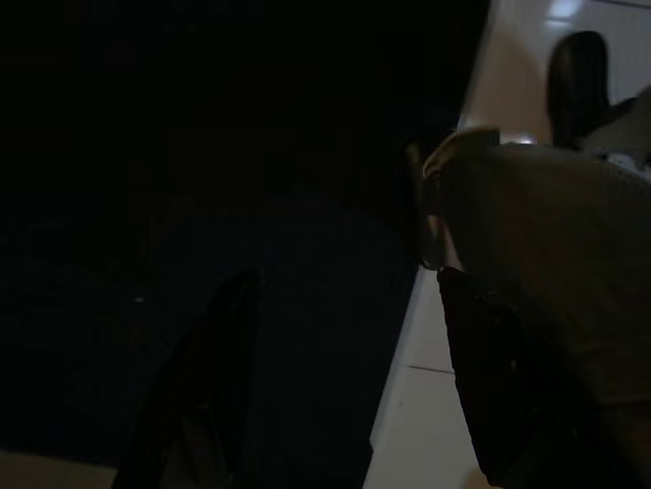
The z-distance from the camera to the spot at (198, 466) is 69 mm.
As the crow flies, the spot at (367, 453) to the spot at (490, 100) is 623 mm.
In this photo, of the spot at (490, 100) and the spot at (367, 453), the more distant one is the spot at (367, 453).
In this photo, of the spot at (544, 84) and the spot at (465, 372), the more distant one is the spot at (544, 84).
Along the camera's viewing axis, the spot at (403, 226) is 603 mm out.
